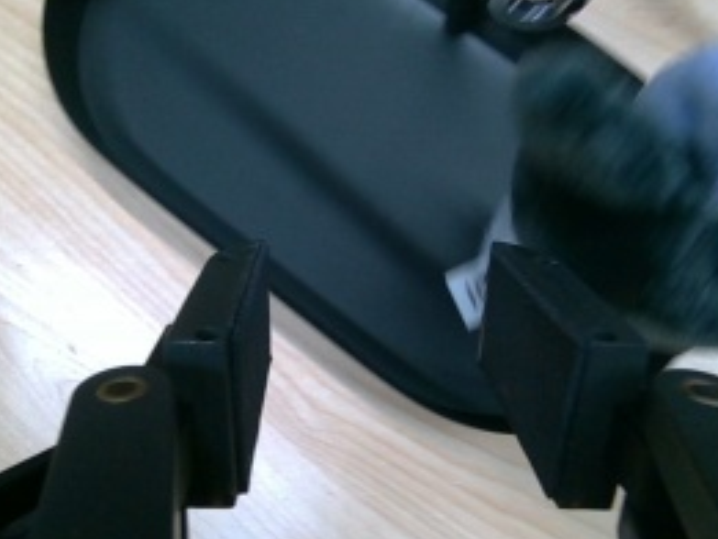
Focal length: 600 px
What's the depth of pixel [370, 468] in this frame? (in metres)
0.252 metres
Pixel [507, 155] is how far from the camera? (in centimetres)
26.0 centimetres
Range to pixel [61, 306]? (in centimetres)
26.2 centimetres
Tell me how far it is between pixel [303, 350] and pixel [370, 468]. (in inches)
2.2 inches
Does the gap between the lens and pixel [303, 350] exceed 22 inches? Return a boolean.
False
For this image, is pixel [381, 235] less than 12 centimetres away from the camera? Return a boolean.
False
